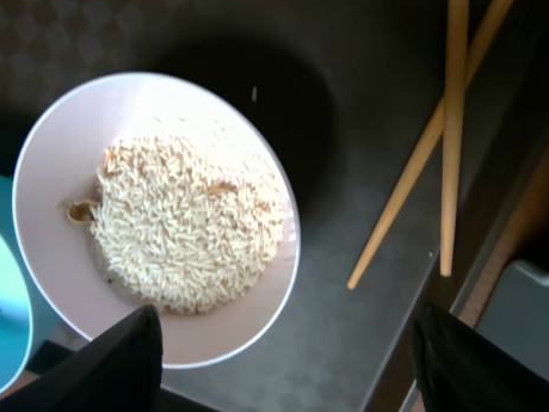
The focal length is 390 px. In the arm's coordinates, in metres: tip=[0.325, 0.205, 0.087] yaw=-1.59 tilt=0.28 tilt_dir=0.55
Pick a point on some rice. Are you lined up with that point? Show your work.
Rice: pixel (190, 213)
Going straight down, the gripper lands at: (302, 262)
Gap right in the picture ~ -0.056 m
Gap up in the picture ~ 0.009 m
Picture right, in the arm's axes = (cos(yaw), sin(yaw)) = (cos(-1.59), sin(-1.59)) = (-0.019, -1.000)
Picture up, in the arm's axes = (-sin(yaw), cos(yaw)) = (1.000, -0.019)
Move = gap right * picture right + gap up * picture up = -0.056 * (-0.019, -1.000) + 0.009 * (1.000, -0.019) = (0.010, 0.056) m
Target = tip + move = (0.325, 0.205) + (0.010, 0.056) = (0.335, 0.261) m
Distance to move = sqrt(0.010**2 + 0.056**2) = 0.057 m
Lined up (within 0.02 m)? 0.057 >= 0.02, so no
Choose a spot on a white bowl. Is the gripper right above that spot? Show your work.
White bowl: pixel (110, 108)
Going straight down, the gripper lands at: (302, 262)
Gap right in the picture ~ -0.080 m
Gap up in the picture ~ 0.057 m
Picture right, in the arm's axes = (cos(yaw), sin(yaw)) = (cos(-1.59), sin(-1.59)) = (-0.019, -1.000)
Picture up, in the arm's axes = (-sin(yaw), cos(yaw)) = (1.000, -0.019)
Move = gap right * picture right + gap up * picture up = -0.080 * (-0.019, -1.000) + 0.057 * (1.000, -0.019) = (0.059, 0.079) m
Target = tip + move = (0.325, 0.205) + (0.059, 0.079) = (0.384, 0.284) m
Distance to move = sqrt(0.059**2 + 0.079**2) = 0.099 m
Lined up (within 0.02 m)? 0.099 >= 0.02, so no
